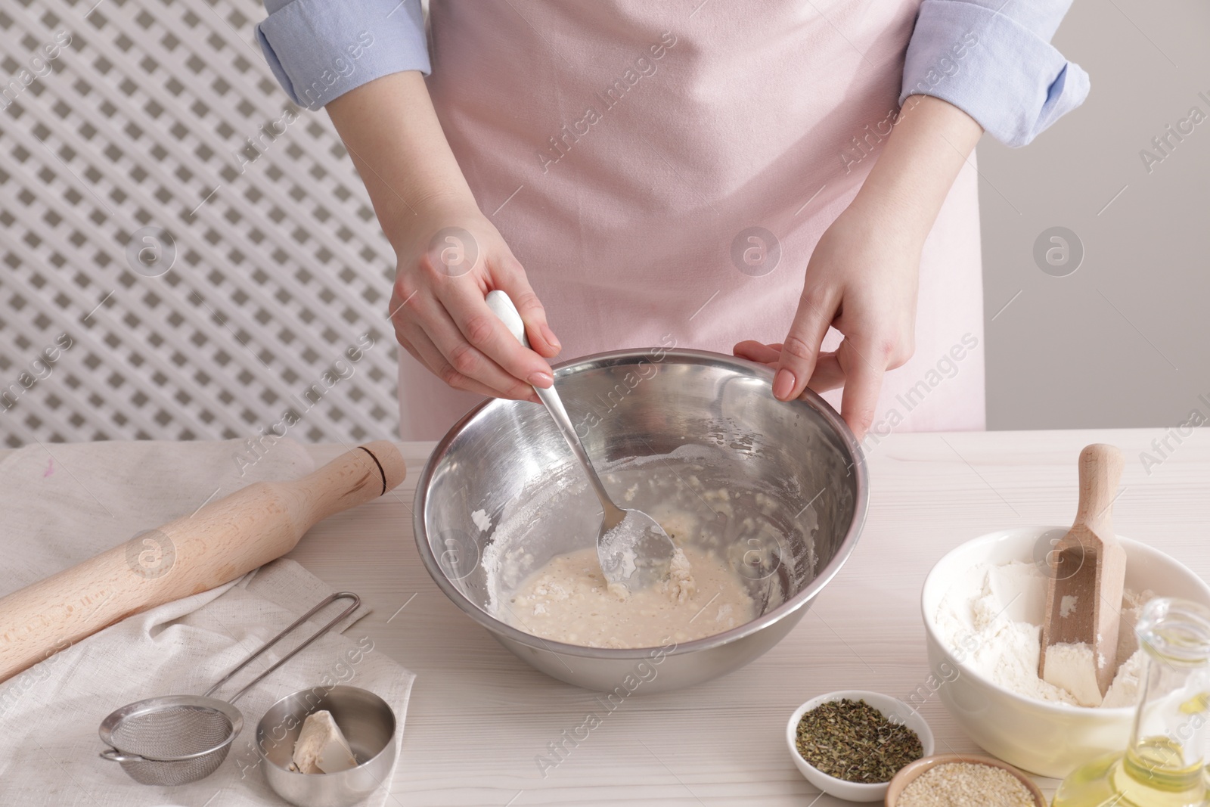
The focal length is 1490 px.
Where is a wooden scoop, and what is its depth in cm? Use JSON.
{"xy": [1089, 569], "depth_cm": 78.3}
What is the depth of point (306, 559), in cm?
93.9
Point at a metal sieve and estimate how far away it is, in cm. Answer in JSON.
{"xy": [193, 720], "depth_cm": 79.7}
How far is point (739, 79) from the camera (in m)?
0.976
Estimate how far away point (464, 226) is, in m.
0.885
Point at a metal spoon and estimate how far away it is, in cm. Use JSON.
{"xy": [618, 528], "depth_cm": 91.7}
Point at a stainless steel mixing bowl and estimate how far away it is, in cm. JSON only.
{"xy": [653, 468], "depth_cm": 97.4}
